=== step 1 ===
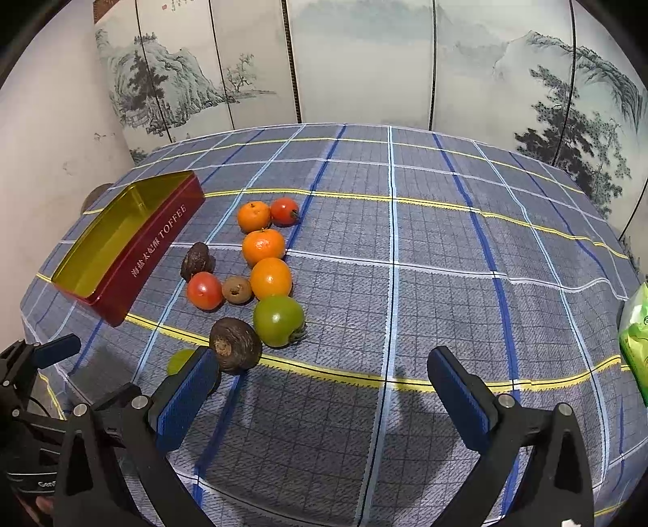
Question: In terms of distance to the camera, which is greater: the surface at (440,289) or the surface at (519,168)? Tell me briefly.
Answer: The surface at (519,168), I'd say.

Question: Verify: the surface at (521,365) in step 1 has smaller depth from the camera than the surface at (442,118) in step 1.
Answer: Yes.

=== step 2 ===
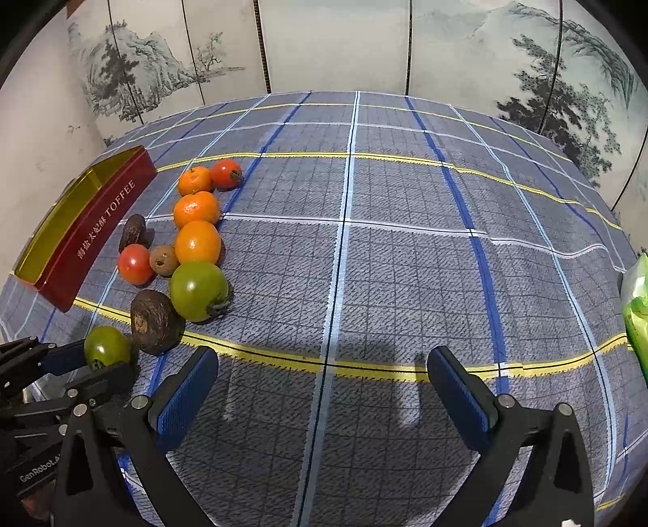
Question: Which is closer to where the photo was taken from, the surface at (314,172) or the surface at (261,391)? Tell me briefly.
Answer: The surface at (261,391), it seems.

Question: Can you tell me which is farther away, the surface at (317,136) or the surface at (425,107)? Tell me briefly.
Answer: The surface at (425,107) sits farther back.

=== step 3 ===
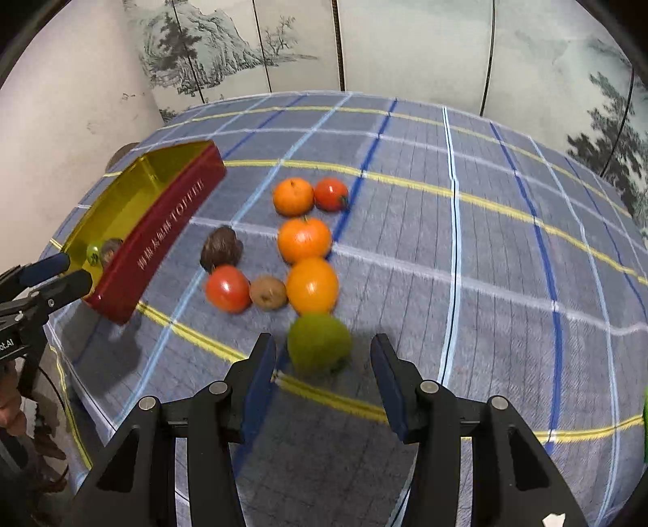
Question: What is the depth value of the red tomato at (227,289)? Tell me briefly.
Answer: 162 millimetres from the camera.

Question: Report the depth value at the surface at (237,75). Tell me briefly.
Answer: About 935 millimetres from the camera.

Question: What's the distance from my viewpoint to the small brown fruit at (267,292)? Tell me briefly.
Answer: The camera is 161 millimetres from the small brown fruit at (267,292).

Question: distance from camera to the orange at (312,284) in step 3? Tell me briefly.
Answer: Roughly 152 millimetres from the viewpoint.

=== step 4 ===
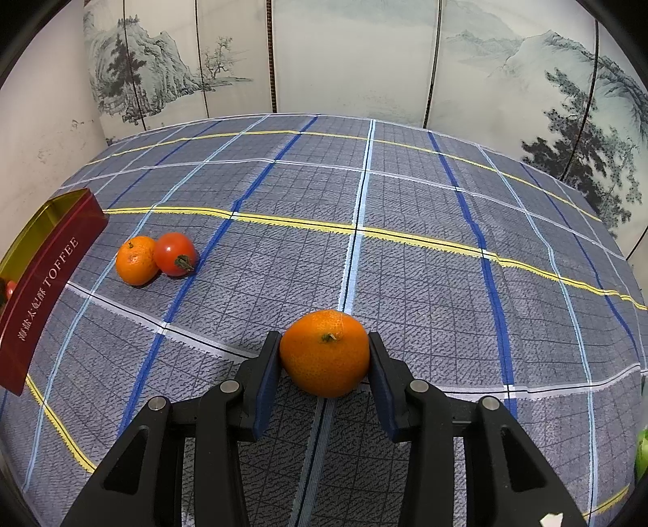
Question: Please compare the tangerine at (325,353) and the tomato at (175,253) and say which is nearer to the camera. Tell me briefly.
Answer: The tangerine sits closer.

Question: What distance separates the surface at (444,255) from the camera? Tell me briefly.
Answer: Close to 169 millimetres.

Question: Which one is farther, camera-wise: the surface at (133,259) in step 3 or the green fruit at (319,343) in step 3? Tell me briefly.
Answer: The surface at (133,259) in step 3 is further.

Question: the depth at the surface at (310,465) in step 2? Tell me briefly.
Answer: Somewhere near 98 millimetres.

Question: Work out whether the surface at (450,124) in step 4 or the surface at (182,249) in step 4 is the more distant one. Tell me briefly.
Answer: The surface at (450,124) in step 4, by depth.

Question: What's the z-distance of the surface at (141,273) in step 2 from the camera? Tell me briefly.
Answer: The camera is 155 millimetres from the surface at (141,273) in step 2.

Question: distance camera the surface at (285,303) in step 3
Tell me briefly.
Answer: It's roughly 178 millimetres from the lens.

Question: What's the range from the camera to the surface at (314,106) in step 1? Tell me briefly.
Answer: It's 781 millimetres away.

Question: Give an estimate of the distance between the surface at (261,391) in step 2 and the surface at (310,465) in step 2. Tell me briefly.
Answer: 48 millimetres or so.

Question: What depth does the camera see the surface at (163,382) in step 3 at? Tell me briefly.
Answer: Roughly 150 millimetres.

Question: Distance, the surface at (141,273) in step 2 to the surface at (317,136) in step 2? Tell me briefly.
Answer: About 260 millimetres.

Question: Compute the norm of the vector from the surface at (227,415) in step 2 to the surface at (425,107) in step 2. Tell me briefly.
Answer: Looks like 554 millimetres.

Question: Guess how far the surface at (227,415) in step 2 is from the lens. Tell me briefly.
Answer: Its depth is about 113 millimetres.

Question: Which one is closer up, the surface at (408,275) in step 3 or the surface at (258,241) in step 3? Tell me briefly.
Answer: The surface at (408,275) in step 3.

